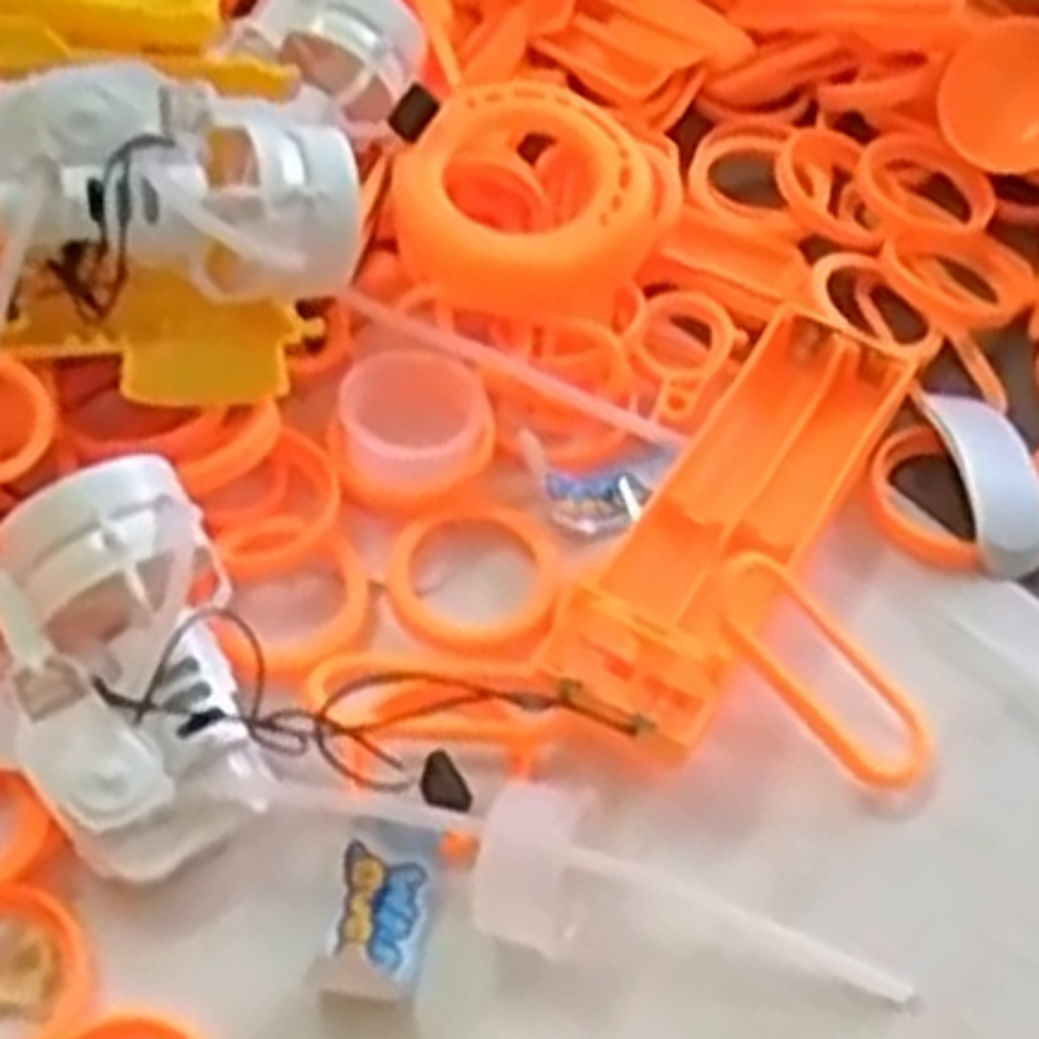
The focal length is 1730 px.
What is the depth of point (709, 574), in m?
0.341
